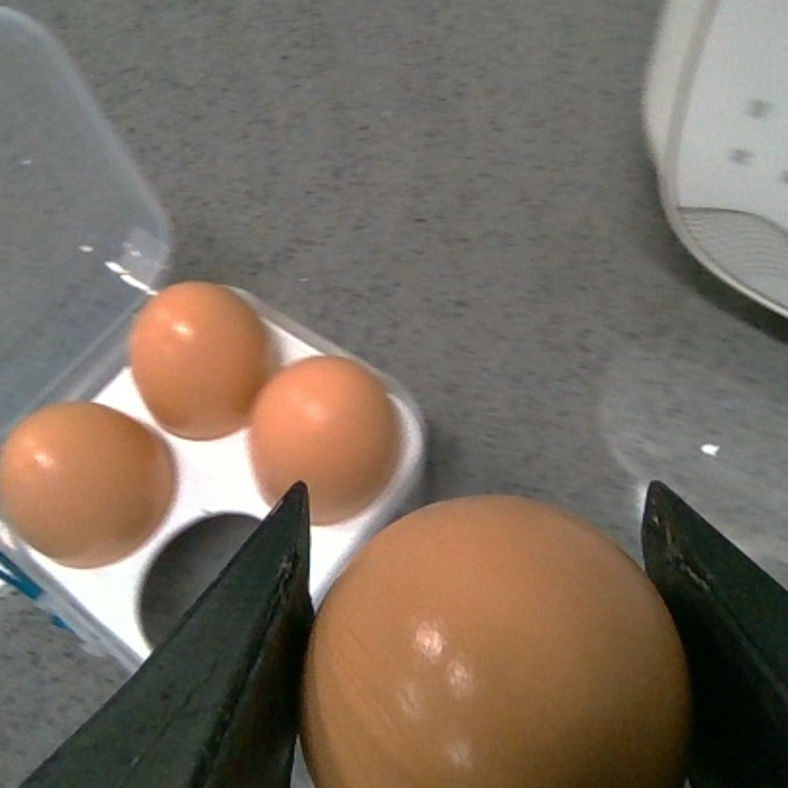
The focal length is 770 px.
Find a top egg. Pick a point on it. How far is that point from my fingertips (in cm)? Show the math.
Where the fingertips would meet: pixel (457, 506), depth ≈ 10.0 cm
Top egg: pixel (198, 343), depth ≈ 21.5 cm
Forward = object depth - fingertip depth = 21.5 - 10.0 = 11.5 cm
Right of the fingertips ≈ -6.3 cm
Down from the fingertips ≈ -2.0 cm
Distance = √(forward² + right² + down²) = √(11.5² + (-6.3)² + (-2.0)²) = 13.3 cm
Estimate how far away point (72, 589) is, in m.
0.20
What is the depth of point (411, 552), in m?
0.08
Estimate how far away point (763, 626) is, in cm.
7.3
